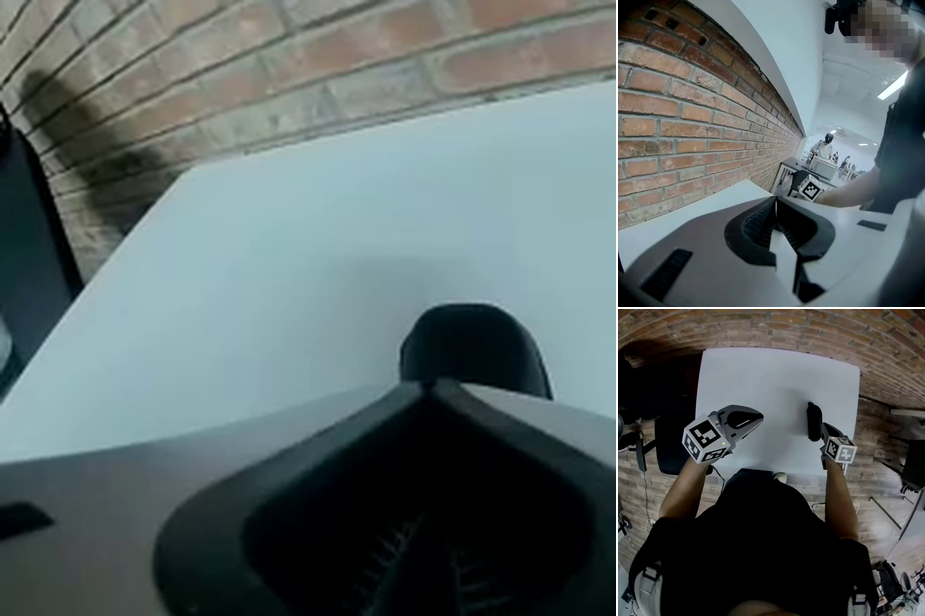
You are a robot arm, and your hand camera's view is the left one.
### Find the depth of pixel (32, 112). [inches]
33.3

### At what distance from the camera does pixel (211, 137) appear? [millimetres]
615

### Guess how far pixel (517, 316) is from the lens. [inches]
9.5

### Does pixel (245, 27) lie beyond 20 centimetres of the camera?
yes

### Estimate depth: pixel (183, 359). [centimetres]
40.6

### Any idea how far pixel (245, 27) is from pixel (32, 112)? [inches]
27.1

